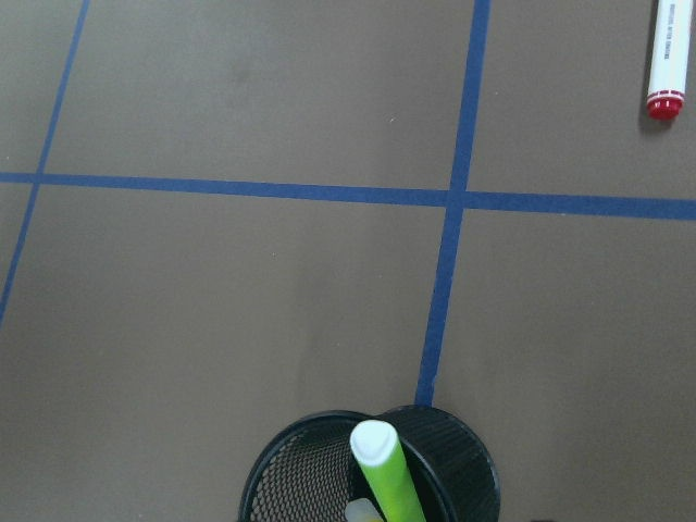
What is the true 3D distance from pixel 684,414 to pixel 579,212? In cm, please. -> Approx. 10.4cm
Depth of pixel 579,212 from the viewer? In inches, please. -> Approx. 10.1in
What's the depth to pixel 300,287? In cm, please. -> Approx. 31.9cm
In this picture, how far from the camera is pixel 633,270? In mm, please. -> Approx. 241mm
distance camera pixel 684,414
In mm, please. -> Approx. 221mm
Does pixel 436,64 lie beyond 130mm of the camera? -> Yep
